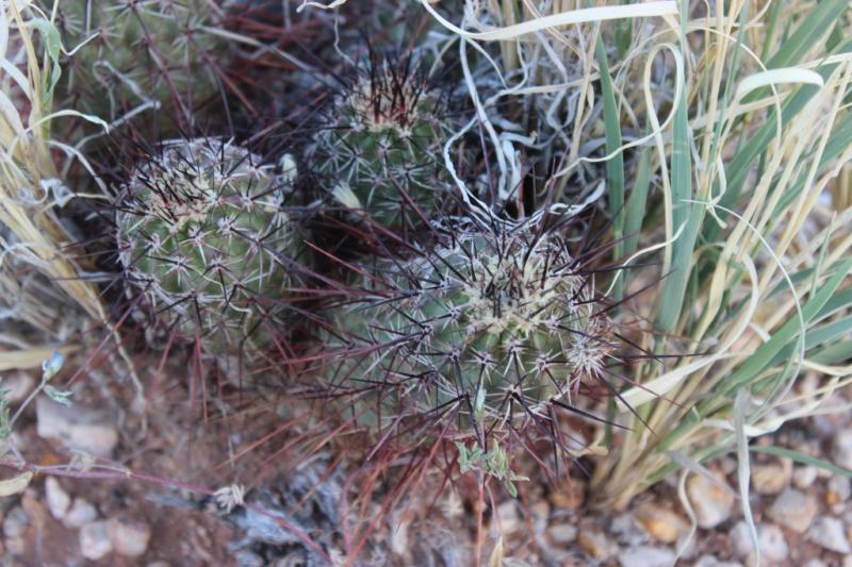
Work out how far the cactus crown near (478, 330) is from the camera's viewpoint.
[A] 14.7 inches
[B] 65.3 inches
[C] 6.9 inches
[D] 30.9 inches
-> A
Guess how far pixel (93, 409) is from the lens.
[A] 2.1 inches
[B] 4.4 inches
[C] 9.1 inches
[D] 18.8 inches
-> D
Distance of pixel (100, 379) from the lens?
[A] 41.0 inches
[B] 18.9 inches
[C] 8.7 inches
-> B
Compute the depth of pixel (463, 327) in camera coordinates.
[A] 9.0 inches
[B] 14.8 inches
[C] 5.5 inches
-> B
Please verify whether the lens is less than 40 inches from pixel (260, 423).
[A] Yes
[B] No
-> A
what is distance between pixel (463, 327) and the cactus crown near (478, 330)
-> 0.2 inches.
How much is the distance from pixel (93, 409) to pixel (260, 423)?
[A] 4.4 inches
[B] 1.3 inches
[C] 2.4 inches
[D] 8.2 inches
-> C
